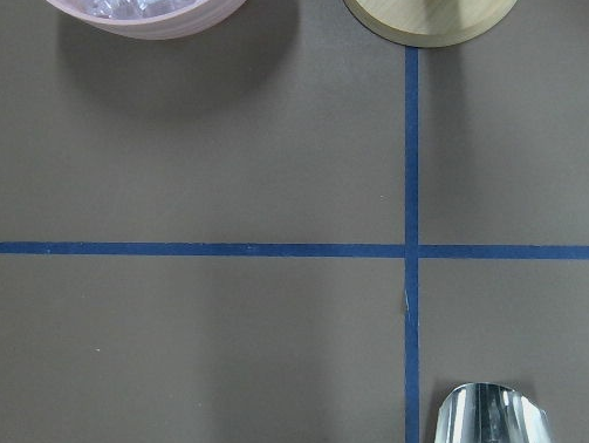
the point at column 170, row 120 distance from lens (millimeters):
443
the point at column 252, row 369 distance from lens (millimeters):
414
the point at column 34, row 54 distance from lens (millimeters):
463
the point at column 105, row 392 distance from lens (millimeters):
425
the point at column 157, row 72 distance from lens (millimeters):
448
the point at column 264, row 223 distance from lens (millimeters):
425
